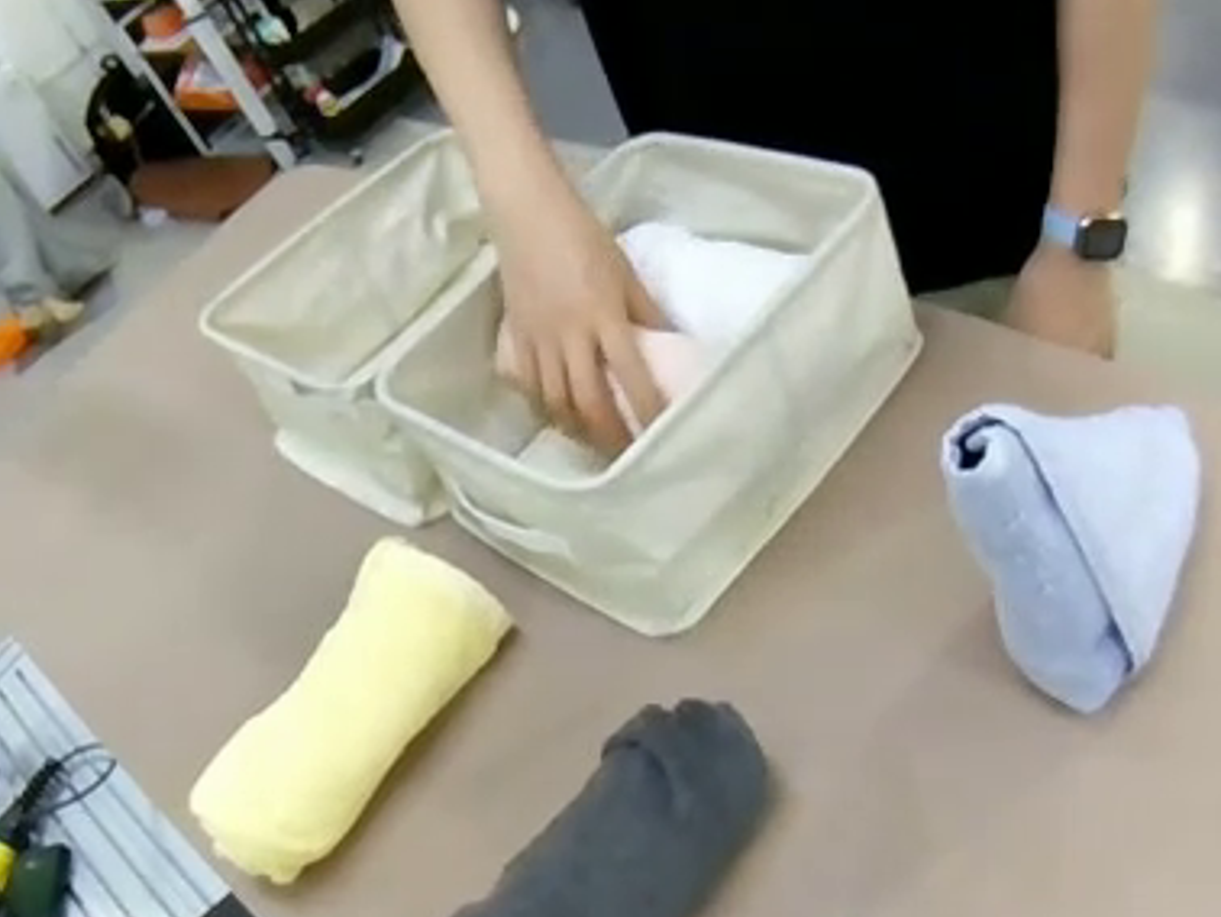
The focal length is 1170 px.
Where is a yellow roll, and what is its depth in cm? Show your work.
Location: (350, 705)
Edges: (232, 860), (458, 570)
Size in the image = √((458 − 232)² + (860 − 570)²) = 368 px
Actual size ≈ 21.6 cm
Depth = focal length × actual size / size in the image = 1170 × 21.6 / 368 = 68.7 cm
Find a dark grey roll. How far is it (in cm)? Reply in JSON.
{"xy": [599, 886], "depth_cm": 53.6}
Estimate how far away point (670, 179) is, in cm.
77.8
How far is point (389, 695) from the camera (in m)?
0.677
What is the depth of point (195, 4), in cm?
289.2
